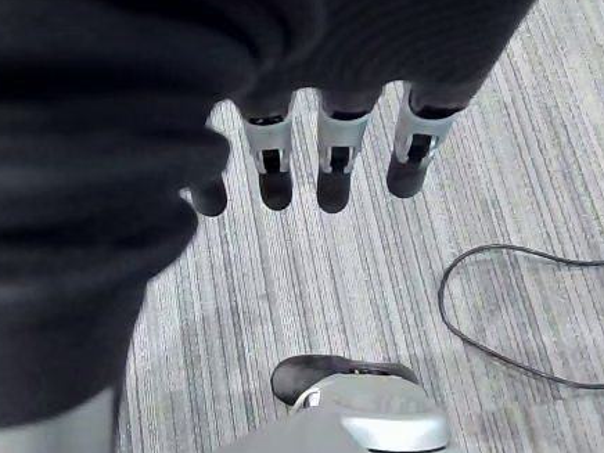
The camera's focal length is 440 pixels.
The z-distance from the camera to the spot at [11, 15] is 4.1 centimeters.
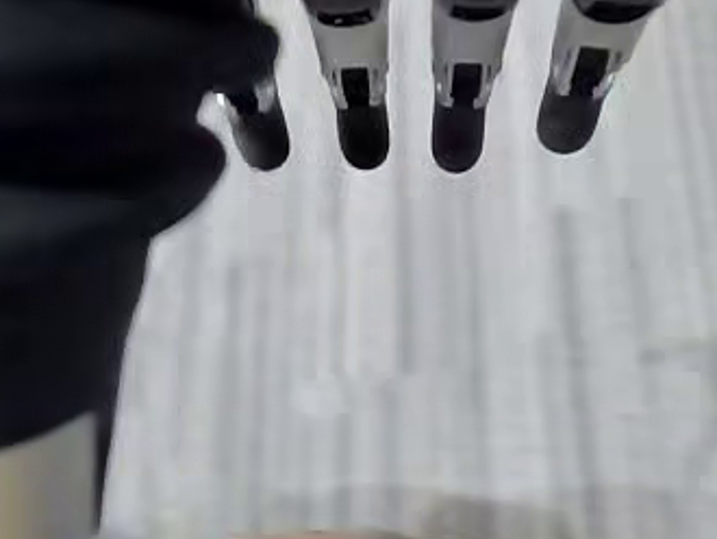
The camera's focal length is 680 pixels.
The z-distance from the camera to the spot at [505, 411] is 74.7 centimeters.
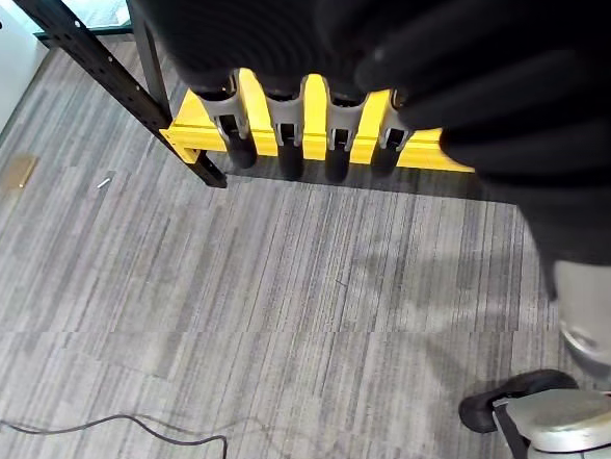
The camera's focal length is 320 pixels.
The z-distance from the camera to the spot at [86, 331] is 77.2 centimeters.
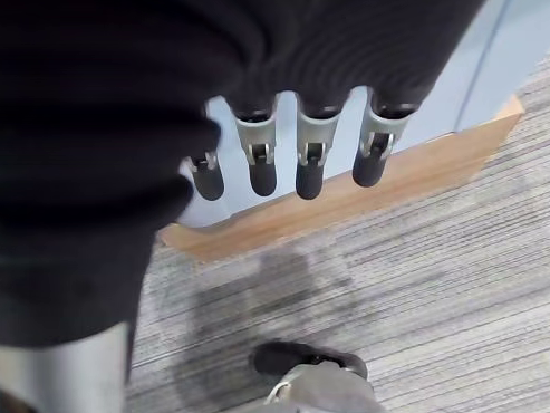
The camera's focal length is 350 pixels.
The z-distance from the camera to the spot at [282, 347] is 54.7 centimeters.
